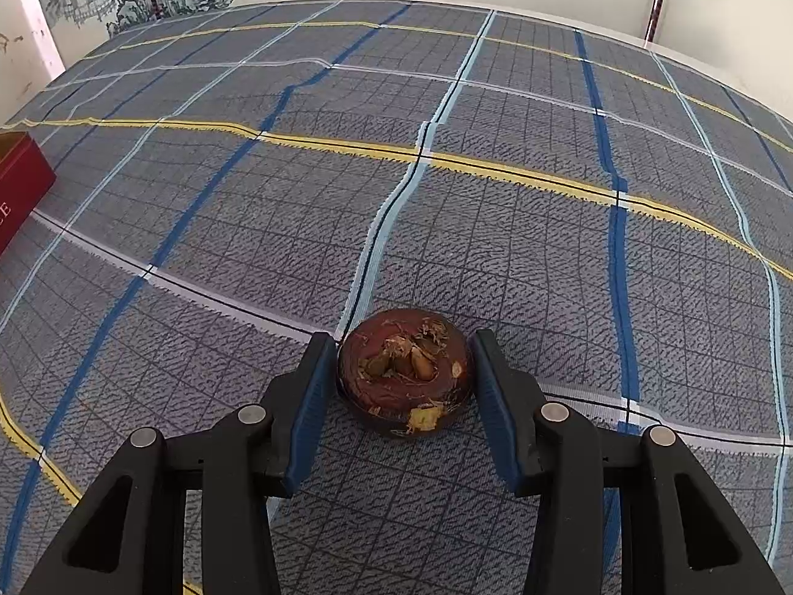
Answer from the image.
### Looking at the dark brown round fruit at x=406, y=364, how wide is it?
about 0.040 m

